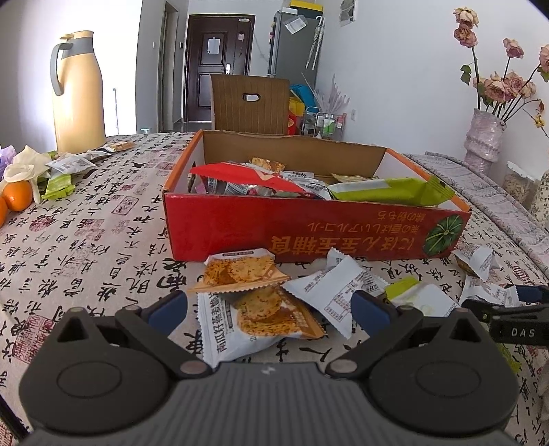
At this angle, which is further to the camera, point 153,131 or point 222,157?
point 153,131

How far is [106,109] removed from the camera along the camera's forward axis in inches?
83.57

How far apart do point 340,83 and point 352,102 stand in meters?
0.368

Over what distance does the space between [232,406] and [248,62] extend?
4.897m

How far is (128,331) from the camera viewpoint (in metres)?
0.071

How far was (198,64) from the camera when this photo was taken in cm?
377.3

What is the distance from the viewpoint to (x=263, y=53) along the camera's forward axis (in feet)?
12.407

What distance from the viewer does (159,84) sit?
2801mm

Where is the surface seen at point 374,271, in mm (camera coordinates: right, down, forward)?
(105, 42, 239)

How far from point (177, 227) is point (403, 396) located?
0.192 meters

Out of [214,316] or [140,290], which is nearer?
[214,316]

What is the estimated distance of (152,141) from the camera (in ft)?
1.831

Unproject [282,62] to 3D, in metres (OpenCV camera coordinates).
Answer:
(0.153, -1.945, 2.541)

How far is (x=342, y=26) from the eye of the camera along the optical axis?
70.21 inches

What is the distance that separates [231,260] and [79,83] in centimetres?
56.4

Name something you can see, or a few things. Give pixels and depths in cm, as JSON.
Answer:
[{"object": "tall yellow thermos jug", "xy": [78, 93], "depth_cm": 39.5}, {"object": "brown cardboard panel", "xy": [249, 105], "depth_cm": 109.8}, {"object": "grey refrigerator", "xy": [297, 45], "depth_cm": 240.7}, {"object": "dark door", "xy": [215, 69], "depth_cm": 388.0}, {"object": "cloth", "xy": [86, 220], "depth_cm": 25.8}]

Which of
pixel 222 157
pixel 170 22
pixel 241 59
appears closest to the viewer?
pixel 222 157

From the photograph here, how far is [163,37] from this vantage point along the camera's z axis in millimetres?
2528
